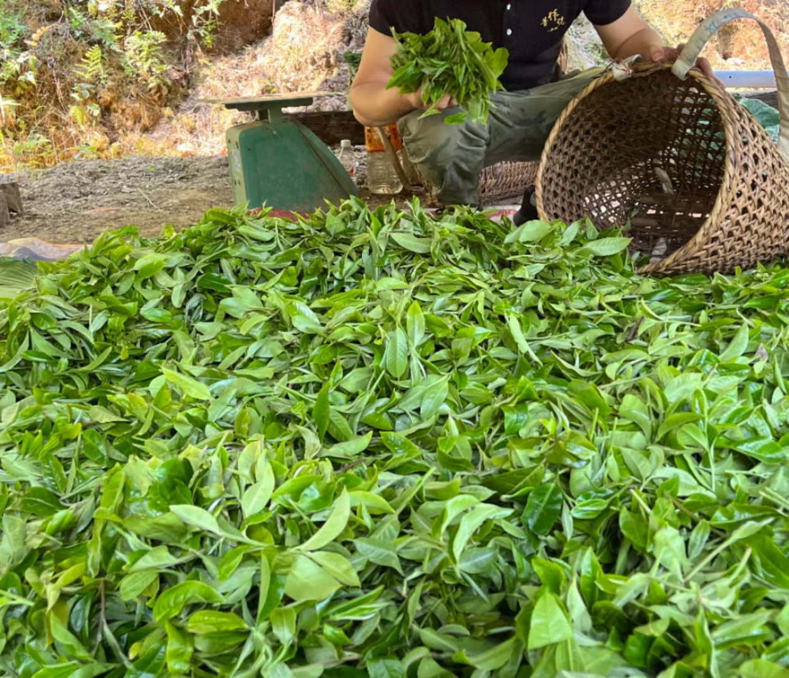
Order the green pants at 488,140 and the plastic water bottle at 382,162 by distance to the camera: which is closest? green pants
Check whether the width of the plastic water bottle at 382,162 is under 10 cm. Yes.
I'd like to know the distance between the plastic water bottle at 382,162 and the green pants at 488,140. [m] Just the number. 0.854
